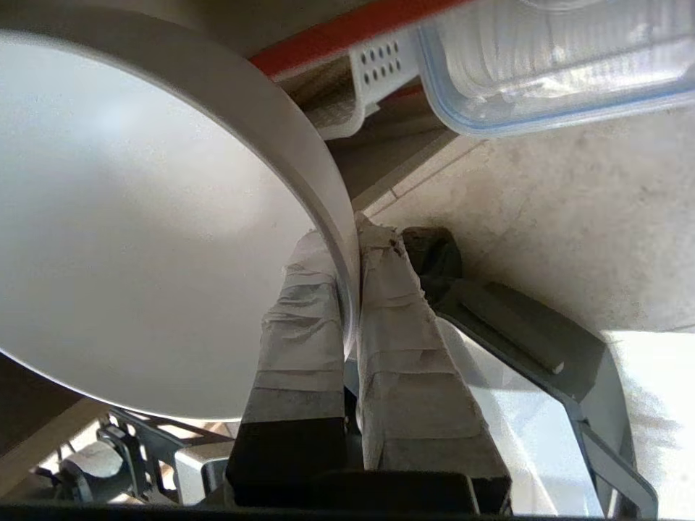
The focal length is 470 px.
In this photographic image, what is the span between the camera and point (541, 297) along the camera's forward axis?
2.258ft

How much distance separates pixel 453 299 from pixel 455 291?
1.5 centimetres

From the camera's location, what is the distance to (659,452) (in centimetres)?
70.6

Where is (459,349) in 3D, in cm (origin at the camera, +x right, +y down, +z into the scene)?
(11.7, 9.5, 50.2)

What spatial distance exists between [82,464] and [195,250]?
58.9 centimetres

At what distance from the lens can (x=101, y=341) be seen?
0.589 ft

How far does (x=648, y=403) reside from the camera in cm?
67.9

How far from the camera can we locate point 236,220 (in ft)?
0.59

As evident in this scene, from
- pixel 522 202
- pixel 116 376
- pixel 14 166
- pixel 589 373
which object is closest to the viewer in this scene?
pixel 14 166

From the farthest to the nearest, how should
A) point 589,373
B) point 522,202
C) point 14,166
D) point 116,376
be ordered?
1. point 522,202
2. point 589,373
3. point 116,376
4. point 14,166

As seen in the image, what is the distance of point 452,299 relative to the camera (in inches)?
20.09

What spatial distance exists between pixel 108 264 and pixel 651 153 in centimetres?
57.3

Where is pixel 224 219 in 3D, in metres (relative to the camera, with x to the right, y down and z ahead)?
(-0.048, -0.016, 0.179)

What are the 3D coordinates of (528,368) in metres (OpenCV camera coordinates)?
(0.184, 0.110, 0.489)

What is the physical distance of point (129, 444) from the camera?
61.6 cm

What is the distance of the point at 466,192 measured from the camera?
26.72 inches

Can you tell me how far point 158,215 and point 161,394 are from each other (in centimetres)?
7.1

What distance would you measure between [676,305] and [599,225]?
0.13 metres

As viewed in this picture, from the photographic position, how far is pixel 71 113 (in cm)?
14.0

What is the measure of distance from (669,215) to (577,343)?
0.582 ft

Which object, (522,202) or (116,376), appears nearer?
(116,376)

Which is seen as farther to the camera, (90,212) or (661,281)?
(661,281)

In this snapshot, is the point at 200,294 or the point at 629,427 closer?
the point at 200,294
